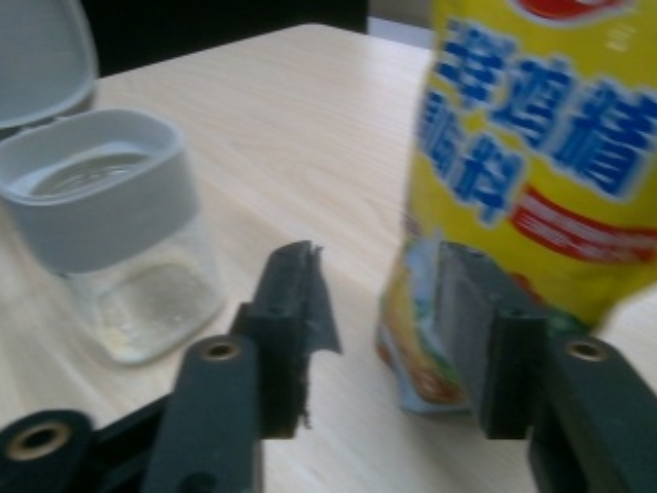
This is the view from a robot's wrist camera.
In the comparison between pixel 235,383 and pixel 132,118, the closer to the camera is pixel 235,383.
The z-distance from the camera to pixel 247,132 is 431 mm.
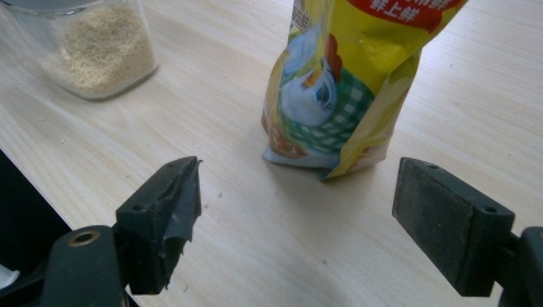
In the comparison between pixel 186,70 and pixel 132,177, the closer to the camera is pixel 132,177.
The z-distance from the camera to pixel 292,241 is 146 mm.
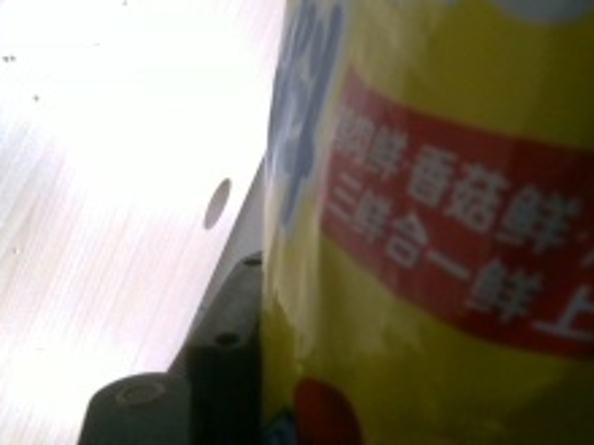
In the comparison between pixel 120,400 and pixel 498,438, the closer to the camera is pixel 498,438.
The z-distance from the camera to pixel 390,362 is 60 mm.
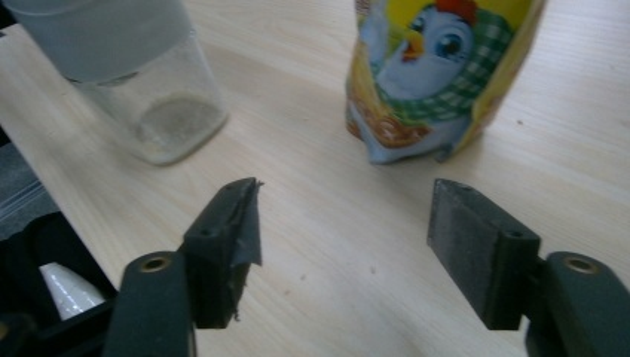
In the comparison between pixel 288,152 and pixel 598,217, the closer to the camera is pixel 598,217.
The z-distance from the camera to pixel 280,283 is 158 mm.
